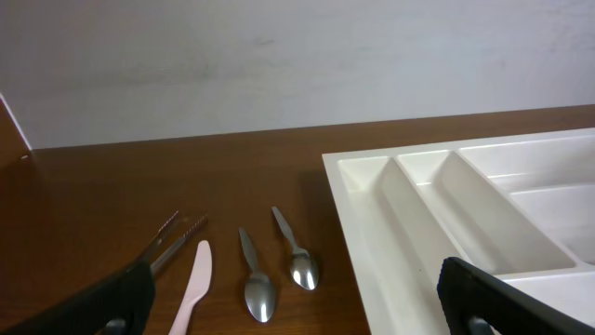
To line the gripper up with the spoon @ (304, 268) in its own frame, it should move 6 millimetres right and 146 millimetres down.
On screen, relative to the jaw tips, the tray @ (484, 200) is higher.
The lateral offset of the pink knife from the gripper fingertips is 99 millimetres left.
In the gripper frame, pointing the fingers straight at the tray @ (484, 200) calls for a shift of 208 millimetres right and 107 millimetres down.
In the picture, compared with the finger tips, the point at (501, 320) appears lower.
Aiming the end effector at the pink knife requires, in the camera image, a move down.
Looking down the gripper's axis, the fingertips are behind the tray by 214 millimetres.
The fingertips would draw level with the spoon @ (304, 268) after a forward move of 152 millimetres.
